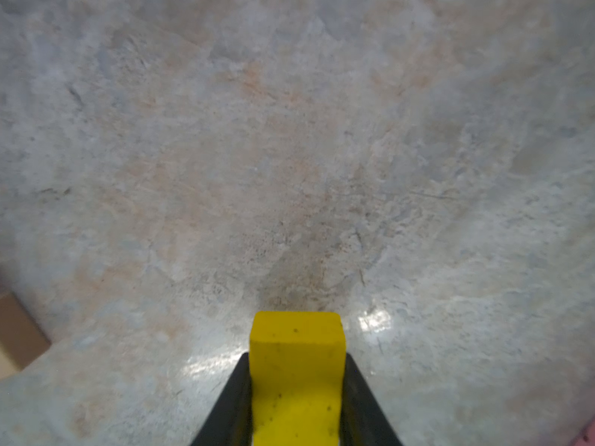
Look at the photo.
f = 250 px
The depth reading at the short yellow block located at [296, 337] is 8 centimeters.
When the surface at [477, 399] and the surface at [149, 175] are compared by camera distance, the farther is the surface at [477, 399].
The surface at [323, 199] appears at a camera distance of 10 centimeters.
